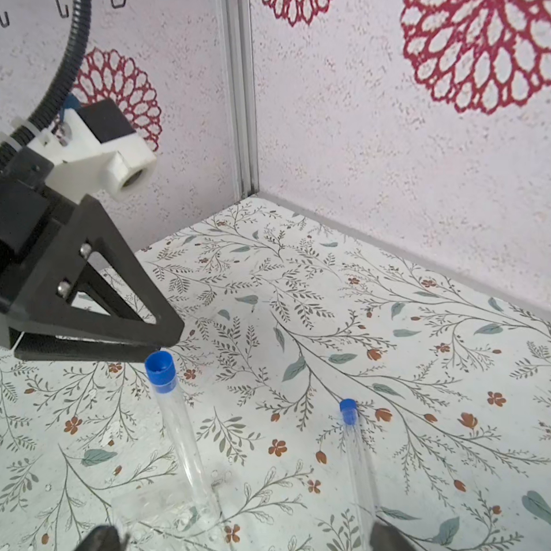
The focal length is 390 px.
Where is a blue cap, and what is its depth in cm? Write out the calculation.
Pixel: (158, 363)
Edges: (156, 352), (166, 392)
Apparent size = sqrt((166 - 156)^2 + (392 - 352)^2) = 41 px
Physical size: about 2.1 cm
Depth = focal length * physical size / apparent size = 390 * 2.1 / 41 = 20.0 cm
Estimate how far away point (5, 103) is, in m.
0.491
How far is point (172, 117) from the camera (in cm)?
64.1
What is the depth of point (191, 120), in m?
0.667
